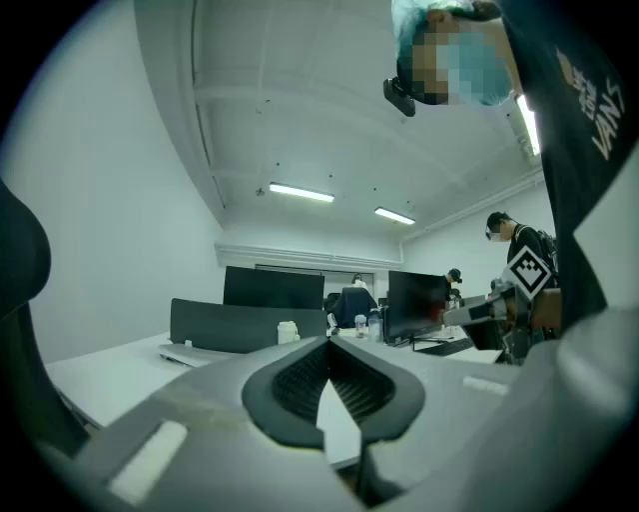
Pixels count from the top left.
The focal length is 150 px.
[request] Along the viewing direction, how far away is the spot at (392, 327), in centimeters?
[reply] Roughly 71.1 centimeters.
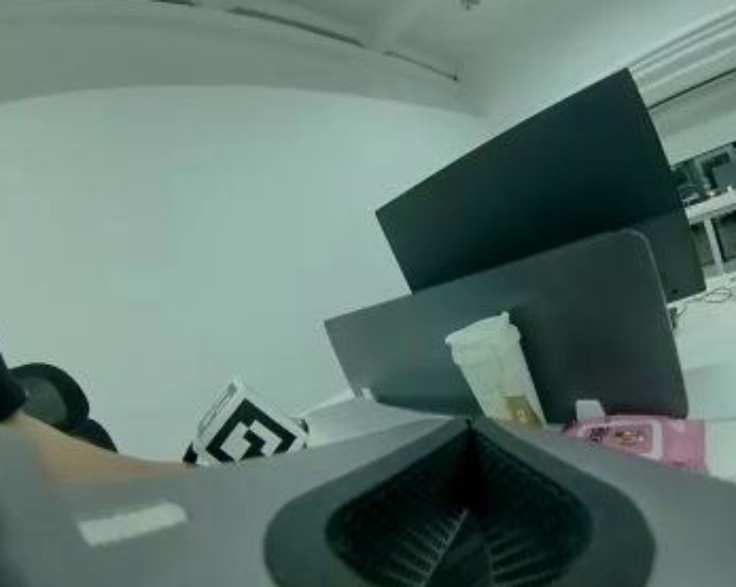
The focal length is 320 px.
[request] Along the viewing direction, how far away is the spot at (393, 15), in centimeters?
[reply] Roughly 233.8 centimeters.
